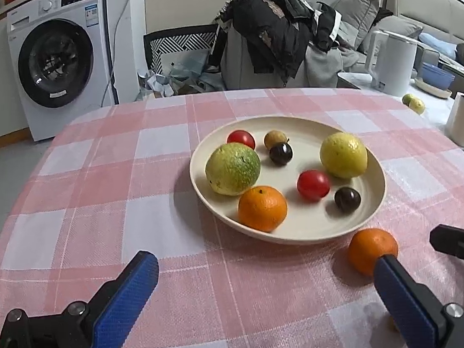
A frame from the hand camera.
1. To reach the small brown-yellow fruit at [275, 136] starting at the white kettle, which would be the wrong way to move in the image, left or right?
Right
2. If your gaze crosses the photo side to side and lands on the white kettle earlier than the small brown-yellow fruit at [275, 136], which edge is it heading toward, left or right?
Left
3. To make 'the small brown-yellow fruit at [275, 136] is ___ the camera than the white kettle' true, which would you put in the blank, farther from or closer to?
Closer to
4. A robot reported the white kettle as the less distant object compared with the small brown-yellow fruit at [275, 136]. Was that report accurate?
No
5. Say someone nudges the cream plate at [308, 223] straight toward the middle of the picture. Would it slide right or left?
Left
